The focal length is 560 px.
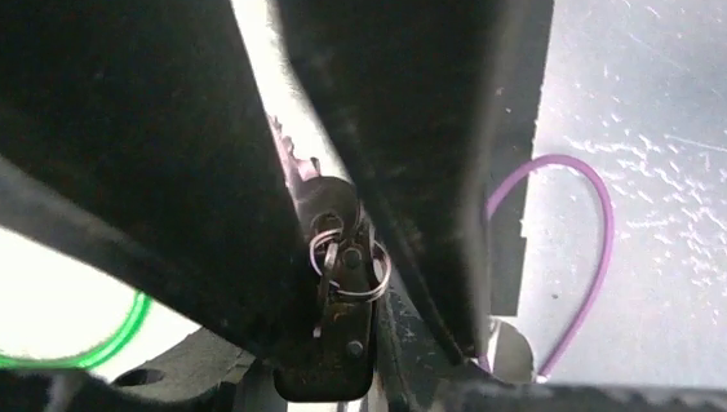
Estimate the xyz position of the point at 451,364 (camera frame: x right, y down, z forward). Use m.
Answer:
(0.013, 0.024, 0.085)

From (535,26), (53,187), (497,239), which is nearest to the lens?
(53,187)

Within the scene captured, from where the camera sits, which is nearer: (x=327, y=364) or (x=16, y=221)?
(x=16, y=221)

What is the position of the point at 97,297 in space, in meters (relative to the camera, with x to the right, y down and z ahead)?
(-0.203, 0.070, 0.420)

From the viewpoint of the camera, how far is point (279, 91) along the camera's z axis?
40.1cm

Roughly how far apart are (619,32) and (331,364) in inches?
15.91

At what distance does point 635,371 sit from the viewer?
469mm

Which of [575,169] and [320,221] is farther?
[575,169]

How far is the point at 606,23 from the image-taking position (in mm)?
417

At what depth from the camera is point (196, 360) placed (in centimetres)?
8.3

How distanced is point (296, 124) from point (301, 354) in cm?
31.7

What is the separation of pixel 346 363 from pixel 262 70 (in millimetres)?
327

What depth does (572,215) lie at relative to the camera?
0.439 m

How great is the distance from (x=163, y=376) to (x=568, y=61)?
410mm

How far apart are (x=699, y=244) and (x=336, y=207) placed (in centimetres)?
44.1

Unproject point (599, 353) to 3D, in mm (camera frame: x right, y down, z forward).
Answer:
(197, 123, 463)

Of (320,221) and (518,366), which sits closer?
(320,221)

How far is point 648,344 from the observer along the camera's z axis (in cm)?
46.6

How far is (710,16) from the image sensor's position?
424mm

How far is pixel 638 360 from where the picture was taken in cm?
46.8

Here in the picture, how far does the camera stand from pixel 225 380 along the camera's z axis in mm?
75

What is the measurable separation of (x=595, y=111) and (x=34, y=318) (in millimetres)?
457

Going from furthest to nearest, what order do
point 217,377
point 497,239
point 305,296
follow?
point 497,239, point 305,296, point 217,377
